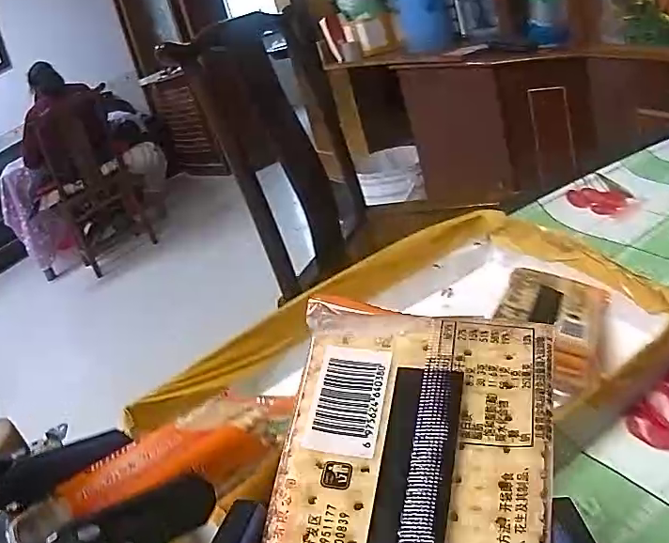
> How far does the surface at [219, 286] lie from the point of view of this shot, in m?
2.4
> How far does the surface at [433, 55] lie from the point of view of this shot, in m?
1.6
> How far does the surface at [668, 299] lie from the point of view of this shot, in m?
0.3
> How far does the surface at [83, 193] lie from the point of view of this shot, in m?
3.0
